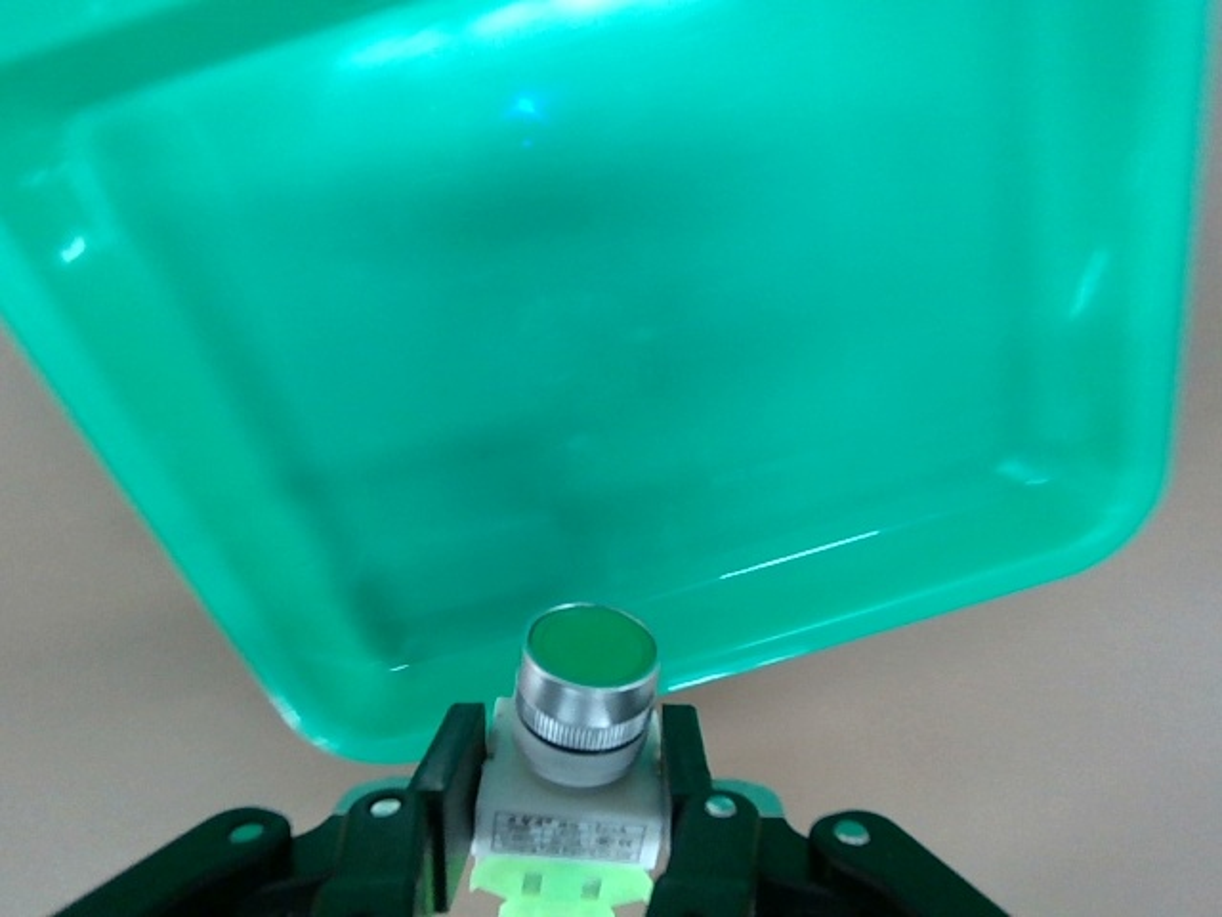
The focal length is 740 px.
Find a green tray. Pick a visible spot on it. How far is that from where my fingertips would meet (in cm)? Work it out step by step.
Where the fingertips would meet: at (570, 746), depth ≈ 16.4 cm
Green tray: at (745, 323), depth ≈ 25.0 cm
Forward = object depth - fingertip depth = 25.0 - 16.4 = 8.6 cm
Right of the fingertips ≈ 5.4 cm
Down from the fingertips ≈ -11.1 cm
Straight-line distance = sqrt(forward^2 + right^2 + down^2) = sqrt(8.6^2 + 5.4^2 + (-11.1)^2) = 15.0 cm
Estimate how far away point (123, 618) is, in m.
0.281
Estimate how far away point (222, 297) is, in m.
0.228
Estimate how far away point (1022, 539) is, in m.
0.282
